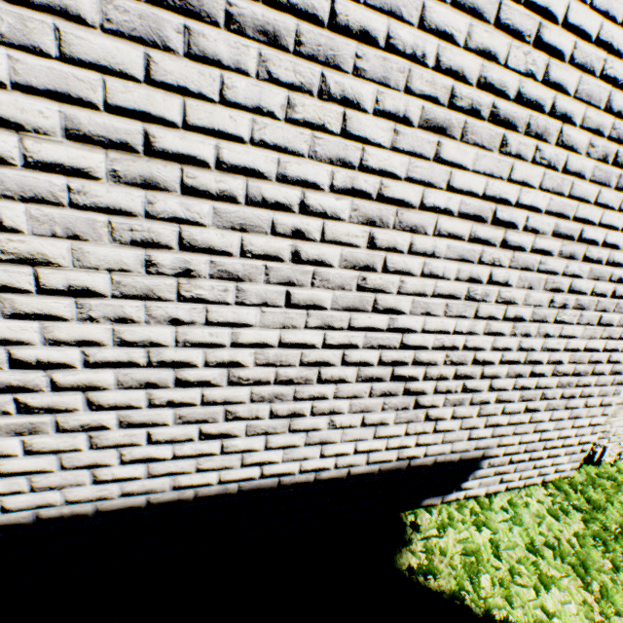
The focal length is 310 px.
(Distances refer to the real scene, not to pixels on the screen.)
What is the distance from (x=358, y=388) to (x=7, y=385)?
1729 millimetres

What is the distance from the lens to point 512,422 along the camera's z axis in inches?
103

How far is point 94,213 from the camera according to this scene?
3.98ft

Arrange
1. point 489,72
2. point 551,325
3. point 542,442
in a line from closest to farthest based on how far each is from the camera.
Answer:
point 489,72
point 551,325
point 542,442

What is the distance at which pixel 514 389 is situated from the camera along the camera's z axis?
2463 millimetres

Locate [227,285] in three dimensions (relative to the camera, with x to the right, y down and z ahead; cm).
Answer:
(-40, -12, 147)

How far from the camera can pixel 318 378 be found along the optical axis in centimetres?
183

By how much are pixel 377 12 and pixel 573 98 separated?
122cm

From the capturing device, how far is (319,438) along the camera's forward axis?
79.2 inches

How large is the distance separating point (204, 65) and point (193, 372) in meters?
1.31

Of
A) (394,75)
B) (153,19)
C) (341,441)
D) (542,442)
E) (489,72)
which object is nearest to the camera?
(153,19)

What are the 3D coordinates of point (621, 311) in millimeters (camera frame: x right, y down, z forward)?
(2504, -4, 2516)

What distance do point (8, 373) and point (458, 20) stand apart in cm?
246

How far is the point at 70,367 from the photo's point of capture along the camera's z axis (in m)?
1.39

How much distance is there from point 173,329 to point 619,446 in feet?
16.7

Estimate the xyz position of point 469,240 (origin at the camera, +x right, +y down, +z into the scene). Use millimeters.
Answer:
(916, -409, 1805)

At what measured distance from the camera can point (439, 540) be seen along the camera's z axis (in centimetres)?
254

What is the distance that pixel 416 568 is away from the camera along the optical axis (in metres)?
2.24

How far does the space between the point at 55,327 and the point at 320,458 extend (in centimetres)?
165

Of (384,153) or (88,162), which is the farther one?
(384,153)

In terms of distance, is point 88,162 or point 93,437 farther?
point 93,437

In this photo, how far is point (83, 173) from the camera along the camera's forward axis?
3.79ft

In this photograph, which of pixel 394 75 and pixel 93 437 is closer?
pixel 394 75
